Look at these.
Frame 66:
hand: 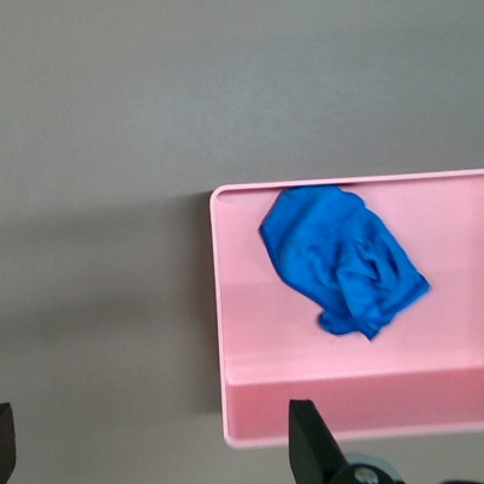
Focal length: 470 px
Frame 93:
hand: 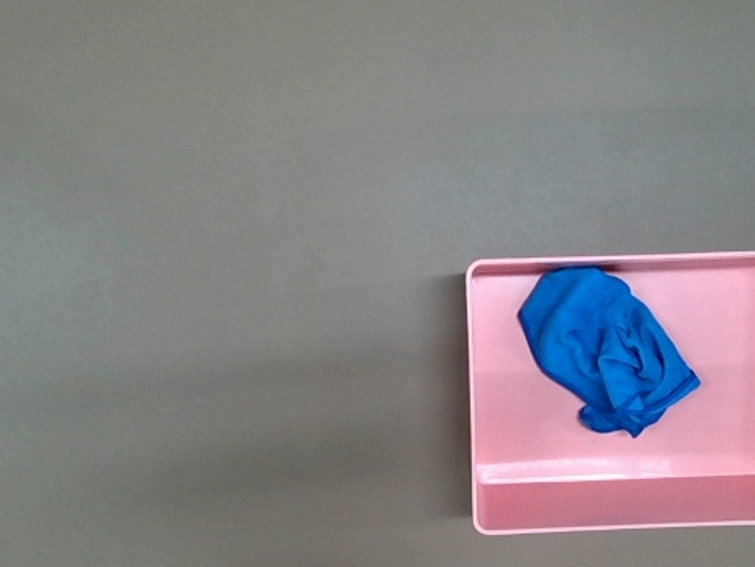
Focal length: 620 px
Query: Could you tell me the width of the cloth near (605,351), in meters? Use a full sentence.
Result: The true width of the cloth near (605,351) is 0.109 m.
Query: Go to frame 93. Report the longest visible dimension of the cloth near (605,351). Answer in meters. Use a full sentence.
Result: At full length, the cloth near (605,351) measures close to 0.178 m.
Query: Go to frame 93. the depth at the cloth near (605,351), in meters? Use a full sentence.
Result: The camera sees the cloth near (605,351) at a depth of 0.582 m.
